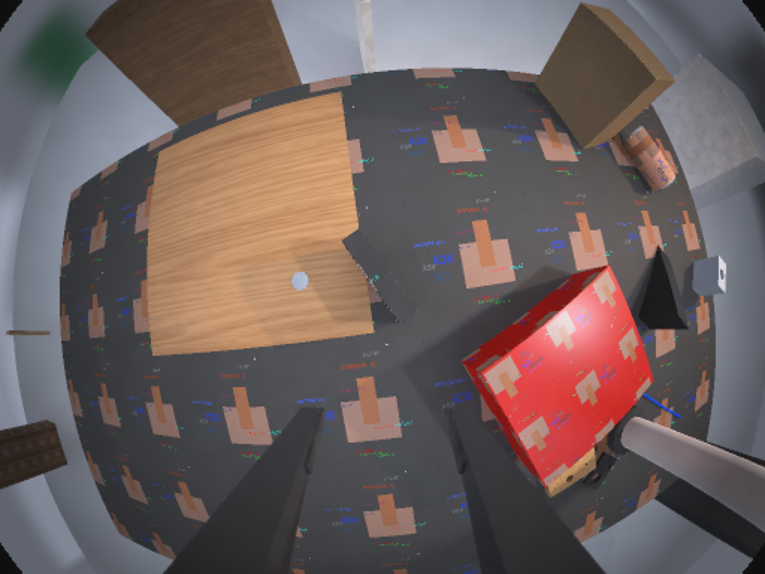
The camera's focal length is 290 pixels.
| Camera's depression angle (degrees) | 84° |
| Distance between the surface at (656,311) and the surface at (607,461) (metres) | 0.268 m |
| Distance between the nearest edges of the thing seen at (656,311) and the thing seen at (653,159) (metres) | 0.104 m |
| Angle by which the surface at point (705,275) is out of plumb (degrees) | 0° |
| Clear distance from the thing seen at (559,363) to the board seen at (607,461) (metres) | 0.115 m |
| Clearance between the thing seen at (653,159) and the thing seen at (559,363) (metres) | 0.294 m |
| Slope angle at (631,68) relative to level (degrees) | 90° |
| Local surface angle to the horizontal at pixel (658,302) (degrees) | 90° |
